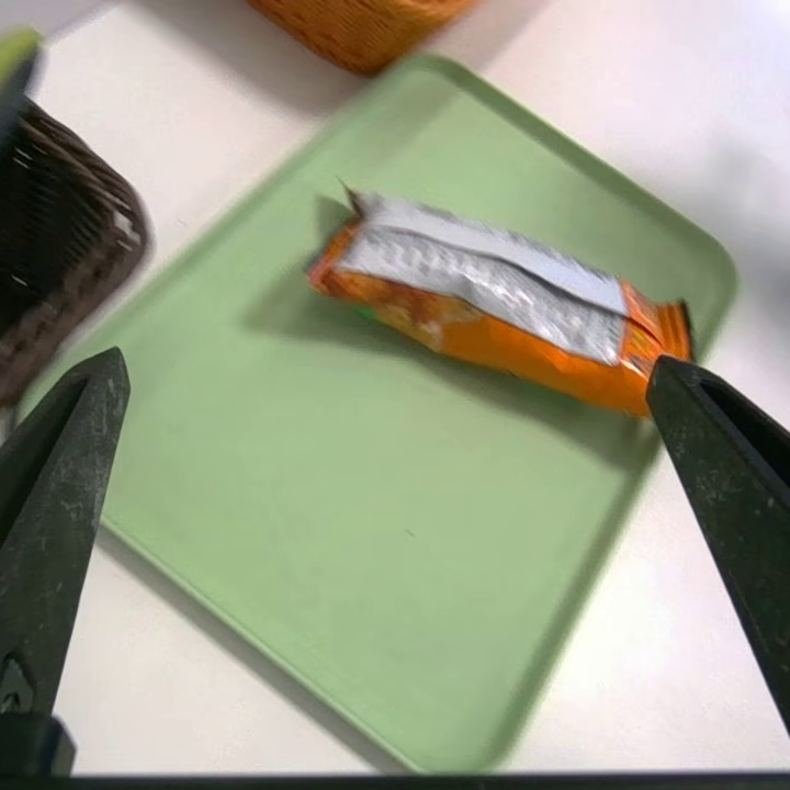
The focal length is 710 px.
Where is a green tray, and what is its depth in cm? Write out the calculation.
Pixel: (369, 492)
Edges: (214, 228), (610, 543)
Size in the image = sqrt((610 - 214)^2 + (543 - 228)^2) = 506 px
Actual size ≈ 26.9 cm
Distance from the camera = focal length * actual size / size in the image = 710 * 26.9 / 506 = 37.7 cm
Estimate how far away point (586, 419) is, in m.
0.39
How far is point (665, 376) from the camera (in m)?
0.12
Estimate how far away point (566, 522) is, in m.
0.36
